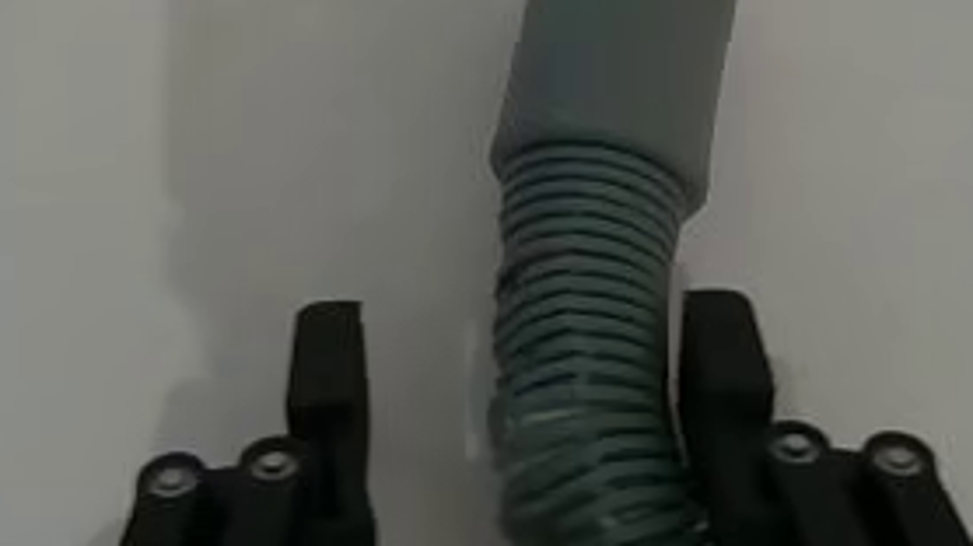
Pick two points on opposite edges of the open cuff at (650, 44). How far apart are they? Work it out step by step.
Actual span ≈ 2.2 cm
Endpoints: (523, 19), (722, 59)
Span in pixels = √((722 − 523)² + (59 − 19)²) = 203 px
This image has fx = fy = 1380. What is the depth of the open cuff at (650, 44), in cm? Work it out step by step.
Depth = focal length × actual span ÷ span in pixels = 1380 × 2.2 ÷ 203 = 15.0 cm
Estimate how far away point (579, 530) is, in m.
0.132
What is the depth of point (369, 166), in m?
0.170
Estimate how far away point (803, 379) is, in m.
0.161
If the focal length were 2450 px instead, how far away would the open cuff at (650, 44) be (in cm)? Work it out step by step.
Depth = focal length × actual span ÷ span in pixels = 2450 × 2.2 ÷ 203 = 26.6 cm
